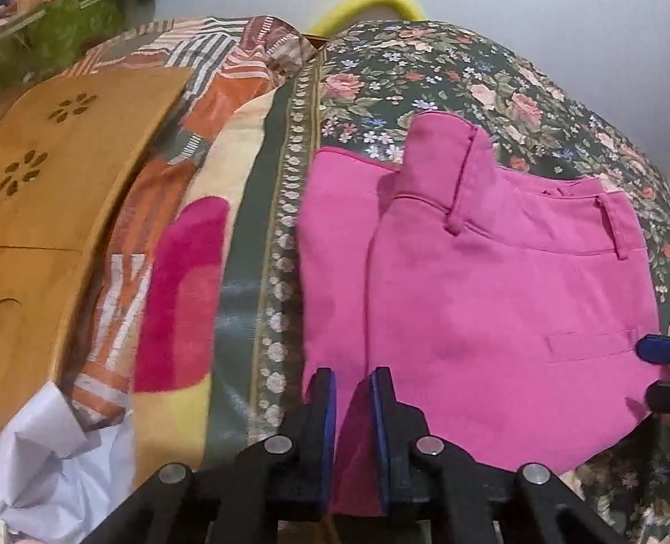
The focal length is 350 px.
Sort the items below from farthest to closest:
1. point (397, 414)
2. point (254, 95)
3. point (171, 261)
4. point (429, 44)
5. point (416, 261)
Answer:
point (254, 95)
point (429, 44)
point (171, 261)
point (416, 261)
point (397, 414)

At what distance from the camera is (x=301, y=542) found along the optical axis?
0.298 ft

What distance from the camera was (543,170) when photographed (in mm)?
334

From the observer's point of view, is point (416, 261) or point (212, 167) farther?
point (212, 167)

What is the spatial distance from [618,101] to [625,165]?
137.8 centimetres

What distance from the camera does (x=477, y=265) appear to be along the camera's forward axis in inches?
5.45

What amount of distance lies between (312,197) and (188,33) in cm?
67.7

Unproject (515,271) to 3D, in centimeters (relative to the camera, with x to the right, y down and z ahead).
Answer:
(8.5, -0.1, 14.7)

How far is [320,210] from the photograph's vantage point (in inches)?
6.17

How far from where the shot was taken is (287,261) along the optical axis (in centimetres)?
21.0

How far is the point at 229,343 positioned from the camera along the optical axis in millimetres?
175

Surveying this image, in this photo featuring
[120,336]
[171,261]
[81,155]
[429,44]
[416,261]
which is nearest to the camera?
[416,261]

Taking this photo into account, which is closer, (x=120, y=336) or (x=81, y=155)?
(x=120, y=336)

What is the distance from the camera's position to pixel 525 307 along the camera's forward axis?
140 mm

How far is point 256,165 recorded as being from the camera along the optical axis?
0.970 ft

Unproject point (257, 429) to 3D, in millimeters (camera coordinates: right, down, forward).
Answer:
(-39, 76, 154)

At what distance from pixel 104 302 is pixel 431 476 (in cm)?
30.0

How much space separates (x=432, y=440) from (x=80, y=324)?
0.289 meters

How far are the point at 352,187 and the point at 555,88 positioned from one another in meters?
0.557

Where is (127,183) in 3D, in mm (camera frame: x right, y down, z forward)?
(-206, -90, 289)

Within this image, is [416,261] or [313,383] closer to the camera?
[313,383]

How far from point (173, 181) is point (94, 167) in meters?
0.099

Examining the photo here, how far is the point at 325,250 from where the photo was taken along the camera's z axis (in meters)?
0.142
